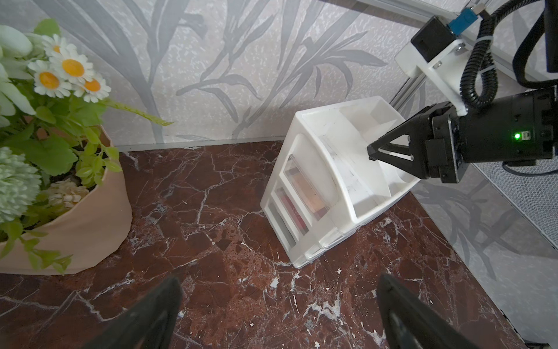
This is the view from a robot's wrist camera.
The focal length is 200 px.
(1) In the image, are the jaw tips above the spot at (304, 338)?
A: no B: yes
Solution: B
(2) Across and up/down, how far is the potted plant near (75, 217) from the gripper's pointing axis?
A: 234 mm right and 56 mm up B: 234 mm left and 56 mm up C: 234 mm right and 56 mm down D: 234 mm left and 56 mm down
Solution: D
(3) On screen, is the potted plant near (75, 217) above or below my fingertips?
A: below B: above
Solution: B
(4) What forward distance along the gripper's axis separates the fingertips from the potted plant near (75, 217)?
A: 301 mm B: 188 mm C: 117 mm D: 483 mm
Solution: C
